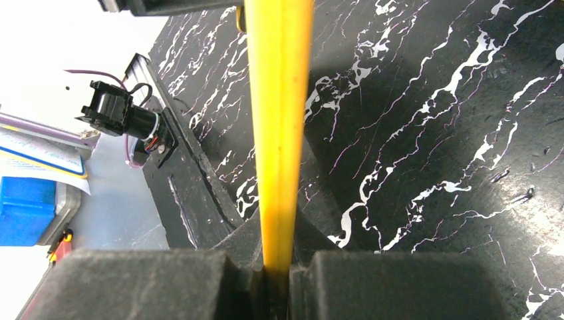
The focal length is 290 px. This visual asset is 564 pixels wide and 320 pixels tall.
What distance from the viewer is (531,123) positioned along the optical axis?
0.745 ft

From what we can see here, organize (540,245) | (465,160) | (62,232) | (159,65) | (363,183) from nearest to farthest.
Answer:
1. (540,245)
2. (465,160)
3. (363,183)
4. (159,65)
5. (62,232)

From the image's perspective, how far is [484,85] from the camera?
0.835ft

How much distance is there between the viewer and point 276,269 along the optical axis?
0.079 m

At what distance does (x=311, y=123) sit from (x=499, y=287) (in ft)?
0.794

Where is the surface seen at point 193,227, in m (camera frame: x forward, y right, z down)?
(0.454, -0.140, 0.101)

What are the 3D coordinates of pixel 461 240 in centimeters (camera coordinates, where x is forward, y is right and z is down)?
(23.5, 14.8, 6.4)

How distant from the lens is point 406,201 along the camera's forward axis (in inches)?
10.62

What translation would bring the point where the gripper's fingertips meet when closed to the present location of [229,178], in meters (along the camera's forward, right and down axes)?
(0.282, -0.071, 0.005)

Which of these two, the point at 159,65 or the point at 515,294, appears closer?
the point at 515,294

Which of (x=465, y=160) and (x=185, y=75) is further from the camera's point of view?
(x=185, y=75)

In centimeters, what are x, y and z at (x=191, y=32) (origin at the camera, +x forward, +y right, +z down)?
(63.9, -20.4, -29.1)

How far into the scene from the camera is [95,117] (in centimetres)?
49.0

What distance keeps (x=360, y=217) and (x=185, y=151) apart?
35.3 centimetres

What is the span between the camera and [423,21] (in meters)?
0.306

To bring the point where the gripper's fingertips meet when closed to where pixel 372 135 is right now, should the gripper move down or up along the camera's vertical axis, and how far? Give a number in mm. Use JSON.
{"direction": "up", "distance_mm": 47}

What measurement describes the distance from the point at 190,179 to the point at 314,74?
0.889 feet

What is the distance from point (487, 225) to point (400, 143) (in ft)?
0.337

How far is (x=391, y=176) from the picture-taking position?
0.284 m

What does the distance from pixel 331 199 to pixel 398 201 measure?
0.236 feet

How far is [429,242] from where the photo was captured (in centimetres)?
24.9

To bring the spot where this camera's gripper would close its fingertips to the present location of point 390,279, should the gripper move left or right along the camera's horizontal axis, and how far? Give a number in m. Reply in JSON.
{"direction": "right", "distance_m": 0.020}

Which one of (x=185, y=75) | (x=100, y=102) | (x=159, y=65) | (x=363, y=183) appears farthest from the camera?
(x=159, y=65)

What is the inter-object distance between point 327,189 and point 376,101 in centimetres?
11.0

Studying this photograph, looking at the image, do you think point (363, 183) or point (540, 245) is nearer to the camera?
point (540, 245)

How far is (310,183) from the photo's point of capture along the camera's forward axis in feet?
1.119

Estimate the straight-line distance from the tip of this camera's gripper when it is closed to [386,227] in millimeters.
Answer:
171
